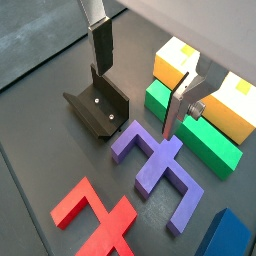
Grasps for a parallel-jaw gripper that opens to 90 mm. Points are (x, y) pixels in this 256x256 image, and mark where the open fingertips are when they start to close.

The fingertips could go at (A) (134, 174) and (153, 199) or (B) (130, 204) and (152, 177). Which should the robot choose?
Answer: A

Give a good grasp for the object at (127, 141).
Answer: [[130, 185], [158, 141]]

